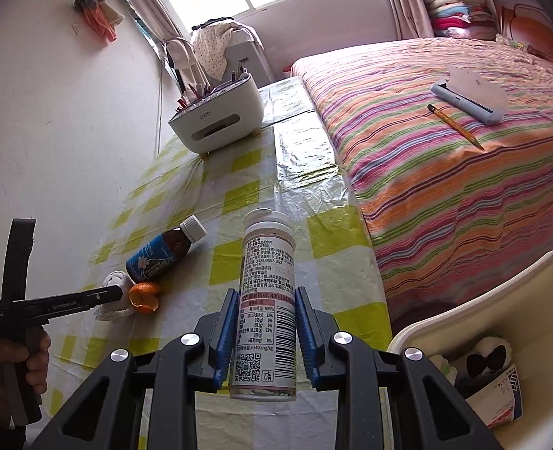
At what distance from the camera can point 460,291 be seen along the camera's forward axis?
31.1 cm

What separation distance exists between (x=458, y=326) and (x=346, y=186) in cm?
19.3

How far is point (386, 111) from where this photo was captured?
13.75 inches

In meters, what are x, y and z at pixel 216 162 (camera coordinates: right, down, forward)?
(-0.121, -0.129, 0.465)

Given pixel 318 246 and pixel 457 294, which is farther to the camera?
pixel 457 294

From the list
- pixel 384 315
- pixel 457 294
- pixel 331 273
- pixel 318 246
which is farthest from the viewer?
pixel 457 294

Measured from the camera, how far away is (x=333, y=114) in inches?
18.31

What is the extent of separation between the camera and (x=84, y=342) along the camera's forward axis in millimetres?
243

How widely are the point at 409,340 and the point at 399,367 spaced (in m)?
0.079

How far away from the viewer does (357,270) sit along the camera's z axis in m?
0.186

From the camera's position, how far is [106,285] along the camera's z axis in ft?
0.753

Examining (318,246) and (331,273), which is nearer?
(331,273)

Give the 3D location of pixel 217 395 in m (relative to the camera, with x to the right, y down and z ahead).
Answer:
(-0.045, 0.135, 0.148)

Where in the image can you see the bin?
(536, 280)

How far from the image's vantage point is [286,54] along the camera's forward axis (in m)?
2.086

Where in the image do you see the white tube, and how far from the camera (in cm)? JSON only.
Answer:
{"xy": [266, 300], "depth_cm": 10.1}

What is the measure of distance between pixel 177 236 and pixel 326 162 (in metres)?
0.218

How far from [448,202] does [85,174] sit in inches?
39.24

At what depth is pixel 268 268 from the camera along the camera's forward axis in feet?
0.365
